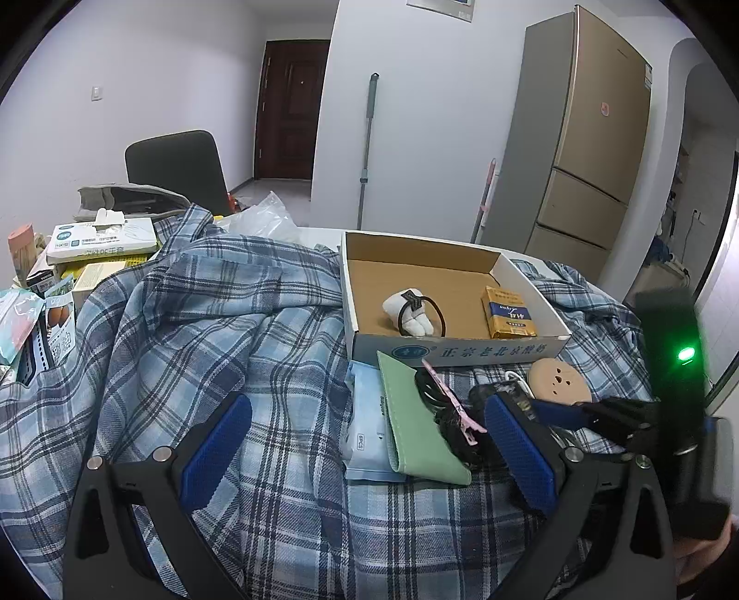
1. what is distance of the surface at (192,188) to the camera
70.9 centimeters
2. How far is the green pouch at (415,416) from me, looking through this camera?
16.9 centimeters
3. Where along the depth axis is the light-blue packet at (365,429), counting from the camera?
15.5 centimeters
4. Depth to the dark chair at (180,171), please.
65.1 centimeters
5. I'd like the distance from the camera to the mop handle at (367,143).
116.7 centimeters
